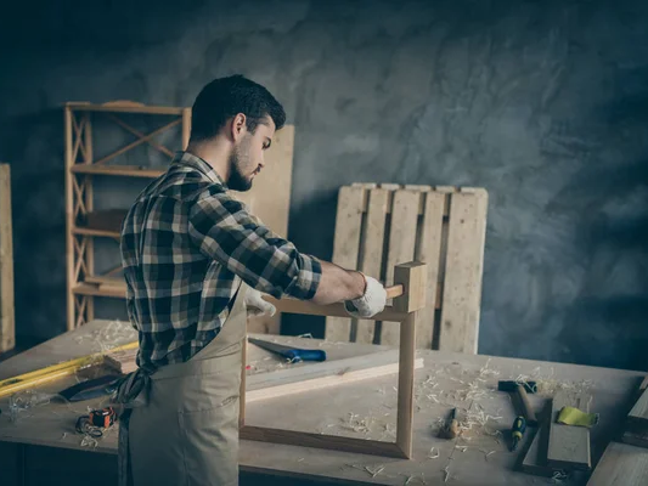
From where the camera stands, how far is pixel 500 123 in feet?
18.2

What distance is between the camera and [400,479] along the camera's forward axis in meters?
2.44

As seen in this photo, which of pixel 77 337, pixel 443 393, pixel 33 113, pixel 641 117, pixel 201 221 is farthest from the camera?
pixel 33 113

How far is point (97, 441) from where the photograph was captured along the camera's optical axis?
2.65 meters

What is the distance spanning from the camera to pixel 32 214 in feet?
21.4

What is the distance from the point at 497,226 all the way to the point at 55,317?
3766 millimetres

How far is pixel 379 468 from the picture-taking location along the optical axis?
2.52 metres

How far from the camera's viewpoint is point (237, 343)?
2.39m

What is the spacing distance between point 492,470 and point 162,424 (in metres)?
1.06

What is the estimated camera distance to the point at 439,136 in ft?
18.5

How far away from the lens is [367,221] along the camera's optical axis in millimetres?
5549

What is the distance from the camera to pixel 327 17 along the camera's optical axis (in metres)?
5.75

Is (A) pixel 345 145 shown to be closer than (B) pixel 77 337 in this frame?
No

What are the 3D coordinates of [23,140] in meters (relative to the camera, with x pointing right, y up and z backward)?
(-2.50, 0.85, -6.45)

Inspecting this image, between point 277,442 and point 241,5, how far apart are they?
4098mm

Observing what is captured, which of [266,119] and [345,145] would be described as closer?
[266,119]

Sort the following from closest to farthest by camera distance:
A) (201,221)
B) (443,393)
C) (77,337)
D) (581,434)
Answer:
(201,221)
(581,434)
(443,393)
(77,337)

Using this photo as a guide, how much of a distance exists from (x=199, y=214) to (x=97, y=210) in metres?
4.36

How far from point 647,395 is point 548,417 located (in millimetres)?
442

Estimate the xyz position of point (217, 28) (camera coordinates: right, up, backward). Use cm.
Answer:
(-83, 166, -597)

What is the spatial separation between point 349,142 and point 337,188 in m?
0.36

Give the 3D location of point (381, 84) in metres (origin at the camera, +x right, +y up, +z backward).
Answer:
(0.42, 1.18, -5.74)

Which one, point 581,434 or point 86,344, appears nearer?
point 581,434
